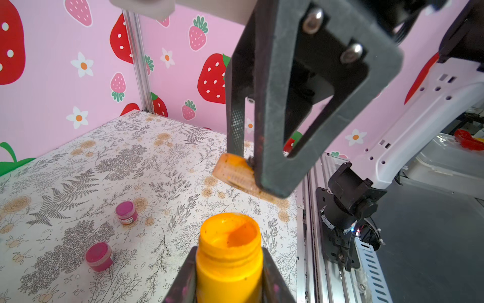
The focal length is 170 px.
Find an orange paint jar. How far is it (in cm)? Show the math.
Position in the image: (229, 259)
Opposite edges: (195, 257), (263, 257)
Apparent span = 263 − 195 = 68 px
Actual span ≈ 2.8 cm
Distance from the camera = focal length × actual span ÷ apparent span = 170 × 2.8 ÷ 68 = 7.0 cm
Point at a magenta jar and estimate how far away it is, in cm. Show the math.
Position in the image: (98, 254)
Opposite edges: (93, 245), (106, 268)
Apparent span = √((106 − 93)² + (268 − 245)²) = 26 px
Actual span ≈ 4.3 cm
Distance from the camera = focal length × actual span ÷ apparent span = 170 × 4.3 ÷ 26 = 28.1 cm
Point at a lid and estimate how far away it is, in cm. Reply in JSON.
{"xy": [125, 208], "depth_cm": 34.0}
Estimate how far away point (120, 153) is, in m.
0.508
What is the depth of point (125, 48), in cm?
60.8
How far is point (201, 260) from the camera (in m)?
0.069
